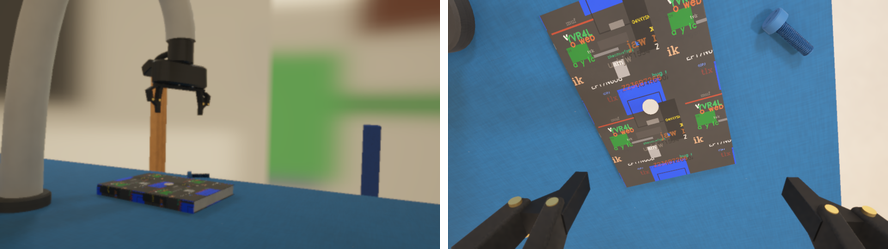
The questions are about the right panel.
Between the coin near (650, 106) and the bolt near (786, 31), the distance is 0.157 metres.
From the viewpoint of this photo, the book near (641, 68) is 0.226 metres away.
The coin near (650, 106) sits 0.243 metres from the camera.
Relative to the camera, the surface at (617, 181) sits at a depth of 0.324 metres.
Checking the surface at (457, 117) against the surface at (608, 64), the farther from the camera turns out to be the surface at (457, 117).
The actual distance between the surface at (782, 100) and the book near (641, 68) is close to 0.172 metres.
